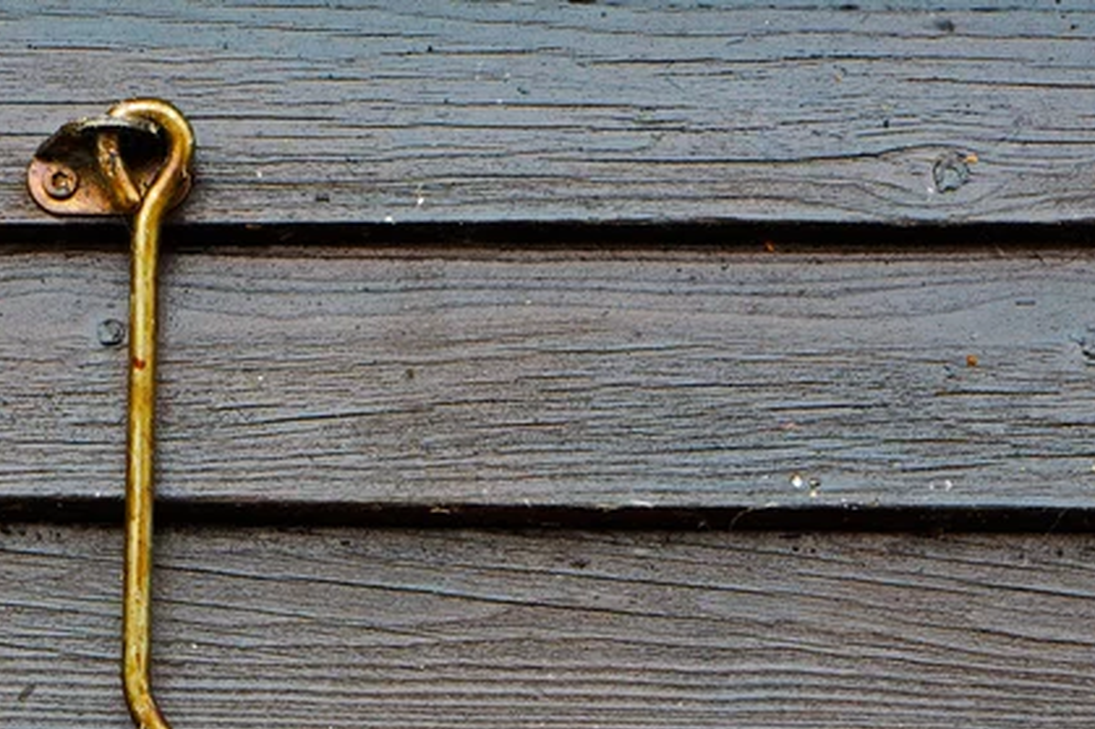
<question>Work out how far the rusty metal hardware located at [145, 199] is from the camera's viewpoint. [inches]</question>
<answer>approximately 22.0 in</answer>
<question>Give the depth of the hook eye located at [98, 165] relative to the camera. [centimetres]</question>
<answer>approximately 56.2 cm</answer>
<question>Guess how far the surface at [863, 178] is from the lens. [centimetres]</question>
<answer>approximately 56.9 cm</answer>
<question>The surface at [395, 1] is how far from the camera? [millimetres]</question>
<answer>approximately 577 mm</answer>
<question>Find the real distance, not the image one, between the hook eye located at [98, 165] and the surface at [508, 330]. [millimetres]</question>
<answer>approximately 118 mm</answer>
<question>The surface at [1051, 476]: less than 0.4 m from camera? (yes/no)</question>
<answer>no</answer>
